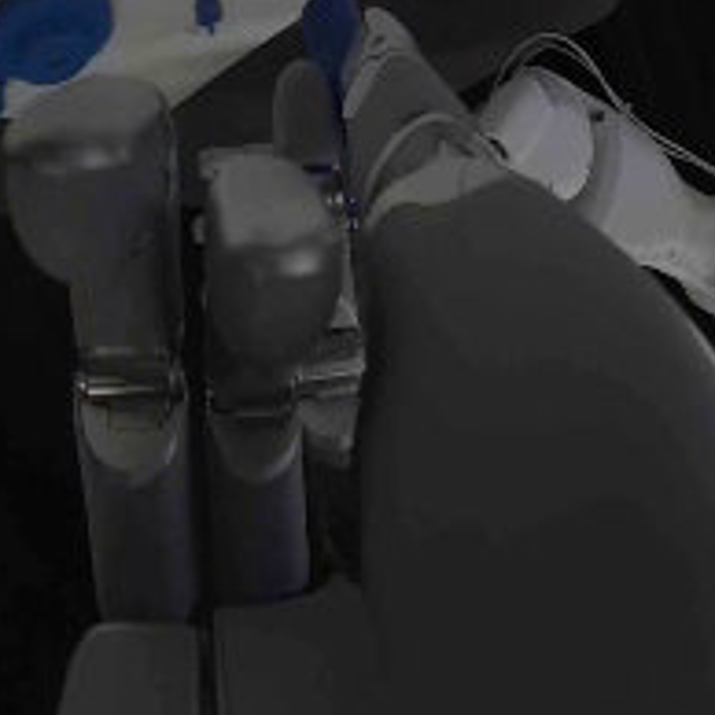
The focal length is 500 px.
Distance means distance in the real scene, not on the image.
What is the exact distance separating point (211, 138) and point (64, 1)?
10.57 inches

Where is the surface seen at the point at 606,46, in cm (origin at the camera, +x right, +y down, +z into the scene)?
(70.1, -71.5, 117.8)

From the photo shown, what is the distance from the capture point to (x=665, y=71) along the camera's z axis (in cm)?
116.8

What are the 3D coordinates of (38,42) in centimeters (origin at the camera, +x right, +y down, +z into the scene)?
(-15.2, -10.5, 18.8)

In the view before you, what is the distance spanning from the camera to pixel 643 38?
1.155 meters

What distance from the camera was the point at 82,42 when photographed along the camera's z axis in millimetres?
202

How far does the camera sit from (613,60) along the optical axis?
3.873ft

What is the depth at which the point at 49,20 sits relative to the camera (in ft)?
0.597

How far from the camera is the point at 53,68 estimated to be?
205 mm

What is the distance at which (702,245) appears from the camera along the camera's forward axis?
0.433 meters

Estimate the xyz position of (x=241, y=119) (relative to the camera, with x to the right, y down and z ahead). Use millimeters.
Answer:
(-112, -171, 436)

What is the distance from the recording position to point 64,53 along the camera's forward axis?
20.1 cm

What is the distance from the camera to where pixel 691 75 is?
115.1cm
